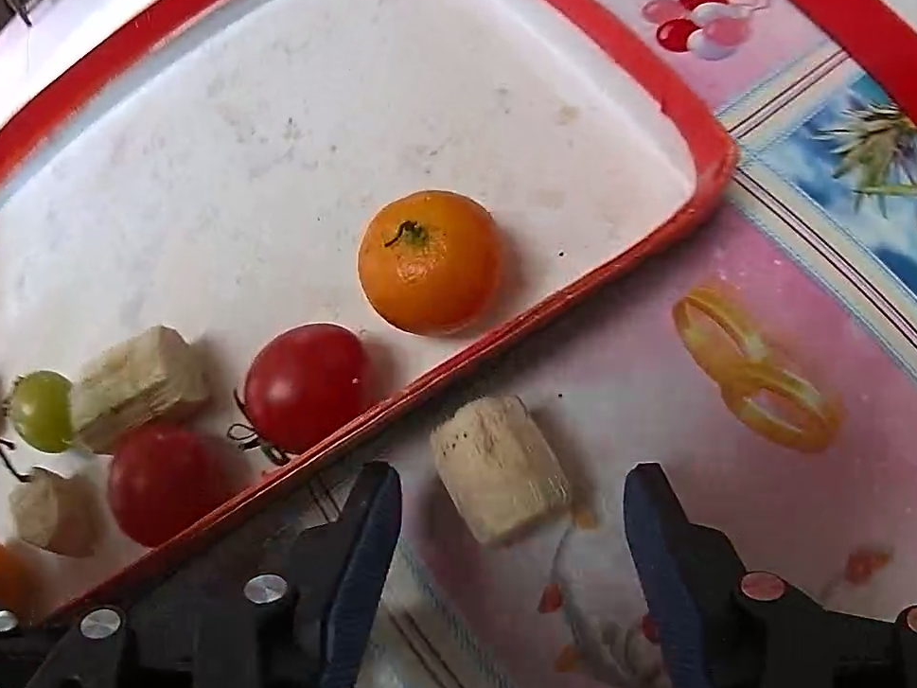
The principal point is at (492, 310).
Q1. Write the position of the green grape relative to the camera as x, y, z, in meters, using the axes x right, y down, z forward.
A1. (-0.142, 0.022, 0.132)

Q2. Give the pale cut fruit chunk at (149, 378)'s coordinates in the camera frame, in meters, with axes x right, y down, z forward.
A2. (-0.091, 0.013, 0.127)

